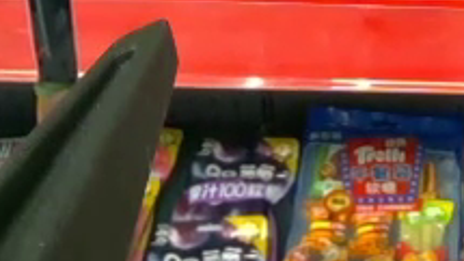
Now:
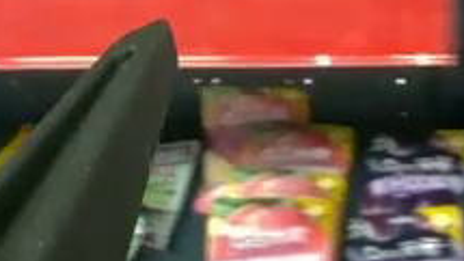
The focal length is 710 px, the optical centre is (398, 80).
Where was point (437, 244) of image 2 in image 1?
[240, 255]
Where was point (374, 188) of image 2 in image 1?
[191, 194]
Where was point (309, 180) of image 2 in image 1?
hidden
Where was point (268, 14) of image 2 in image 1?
out of view
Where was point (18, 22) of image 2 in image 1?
out of view
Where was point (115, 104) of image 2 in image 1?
on the gripper
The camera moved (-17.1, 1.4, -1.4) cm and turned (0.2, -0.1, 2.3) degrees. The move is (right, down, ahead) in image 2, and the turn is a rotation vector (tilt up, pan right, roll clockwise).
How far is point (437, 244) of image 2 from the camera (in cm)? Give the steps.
Match in image 1: (240, 255)
Lens distortion: small
Without the rotation = (240, 255) rotated by (-0.2, 0.1, -2.3) degrees = (248, 264)
Parallax in x = 248 - 437 = -189 px
Pixels from centre = 248 - 398 = -150 px
Depth = (focal length × move right - pixels from centre × move ahead) / parallax = (710 × (-17.1) - (-150) × (-1.4)) / (-189) = (-12141 - 210) / (-189) = -12351 / (-189) = 65.3 cm
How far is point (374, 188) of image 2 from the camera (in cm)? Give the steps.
Match in image 1: (191, 194)
Lens distortion: small
Without the rotation = (191, 194) rotated by (-0.2, 0.1, -2.3) degrees = (197, 205)
Parallax in x = 197 - 374 = -177 px
Pixels from centre = 197 - 398 = -201 px
Depth = (focal length × move right - pixels from centre × move ahead) / parallax = (710 × (-17.1) - (-201) × (-1.4)) / (-177) = (-12141 - 281.4) / (-177) = -12422.4 / (-177) = 70.2 cm
